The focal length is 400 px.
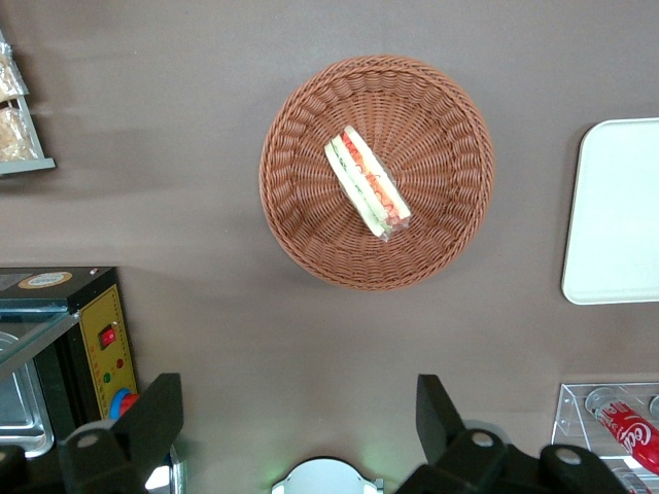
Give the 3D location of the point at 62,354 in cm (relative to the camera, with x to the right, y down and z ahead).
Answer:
(-32.5, 12.3, 47.7)

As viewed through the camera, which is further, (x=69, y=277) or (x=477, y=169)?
(x=69, y=277)

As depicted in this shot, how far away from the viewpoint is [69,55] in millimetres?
506

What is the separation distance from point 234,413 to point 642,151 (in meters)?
0.727

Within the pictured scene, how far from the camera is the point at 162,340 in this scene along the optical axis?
63.1cm

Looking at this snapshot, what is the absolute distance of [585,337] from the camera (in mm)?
626

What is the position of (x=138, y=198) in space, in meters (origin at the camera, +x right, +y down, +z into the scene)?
(-0.274, -0.077, 0.562)

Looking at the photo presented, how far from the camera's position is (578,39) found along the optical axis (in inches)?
19.63

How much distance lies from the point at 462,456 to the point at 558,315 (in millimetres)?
610

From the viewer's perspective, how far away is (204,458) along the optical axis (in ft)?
2.306

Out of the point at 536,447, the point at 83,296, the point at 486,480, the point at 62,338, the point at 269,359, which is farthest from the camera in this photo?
the point at 536,447

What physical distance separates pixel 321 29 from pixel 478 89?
0.214 m

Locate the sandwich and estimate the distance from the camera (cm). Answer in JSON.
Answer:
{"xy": [368, 185], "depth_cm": 45.8}

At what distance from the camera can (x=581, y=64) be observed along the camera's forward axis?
1.664 ft

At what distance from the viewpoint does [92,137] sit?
0.537 meters

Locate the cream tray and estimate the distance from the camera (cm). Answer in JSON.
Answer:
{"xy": [619, 206], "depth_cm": 56.2}

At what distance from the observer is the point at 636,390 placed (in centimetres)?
65.4

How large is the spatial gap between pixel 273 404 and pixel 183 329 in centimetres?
19.4

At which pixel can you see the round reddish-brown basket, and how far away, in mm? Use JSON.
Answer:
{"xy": [299, 134], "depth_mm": 515}

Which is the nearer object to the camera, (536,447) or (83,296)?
(83,296)
